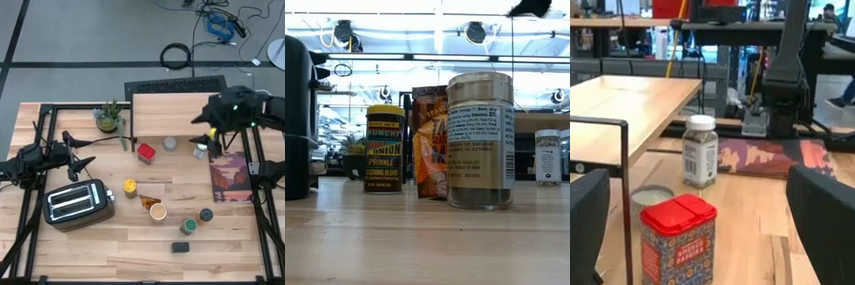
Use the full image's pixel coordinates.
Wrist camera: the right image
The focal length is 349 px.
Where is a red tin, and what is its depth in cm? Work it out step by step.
Pixel: (677, 247)
Edge pixels: (642, 251), (714, 249)
Span in the image = √((714 - 642)² + (251 - 249)²) = 72 px
True span ≈ 6.8 cm
Distance from the camera = focal length × true span / span in the image = 349 × 6.8 / 72 = 33.0 cm
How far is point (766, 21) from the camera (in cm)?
104.3
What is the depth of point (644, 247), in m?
0.324
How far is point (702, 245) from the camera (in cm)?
32.1
